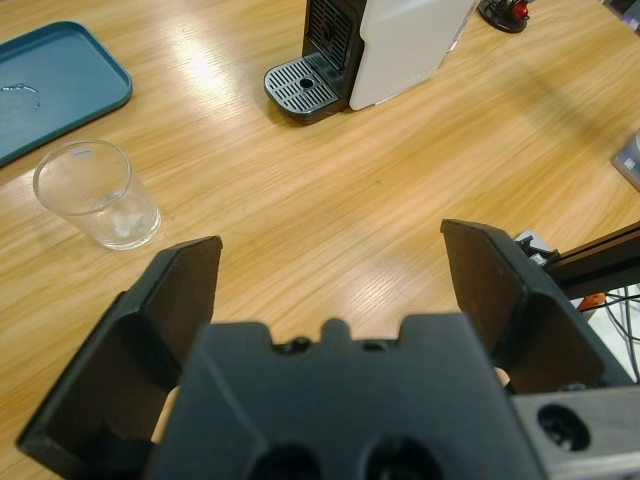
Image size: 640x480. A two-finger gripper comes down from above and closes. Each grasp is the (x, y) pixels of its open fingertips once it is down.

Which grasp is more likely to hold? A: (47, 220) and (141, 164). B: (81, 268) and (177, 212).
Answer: A

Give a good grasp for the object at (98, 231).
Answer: [[49, 224], [141, 163]]

